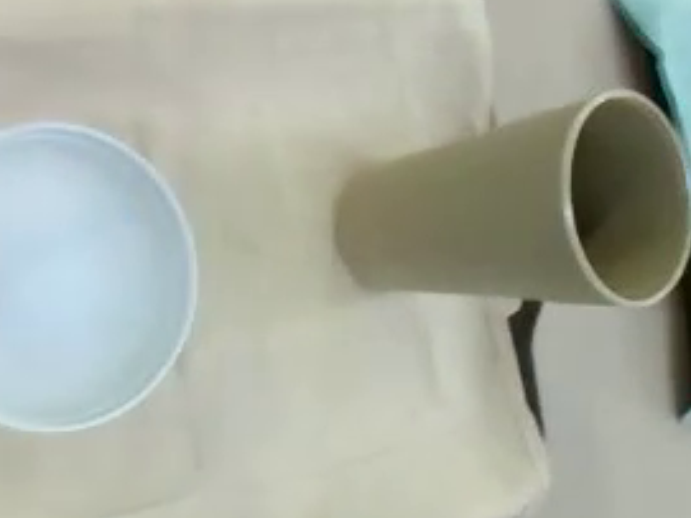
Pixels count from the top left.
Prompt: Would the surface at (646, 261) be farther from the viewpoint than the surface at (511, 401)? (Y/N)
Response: N

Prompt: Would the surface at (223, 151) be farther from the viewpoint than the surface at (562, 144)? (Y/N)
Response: Y

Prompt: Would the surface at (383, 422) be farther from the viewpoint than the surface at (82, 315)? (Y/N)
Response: Y

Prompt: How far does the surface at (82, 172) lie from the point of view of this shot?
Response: Roughly 0.387 meters from the viewpoint.

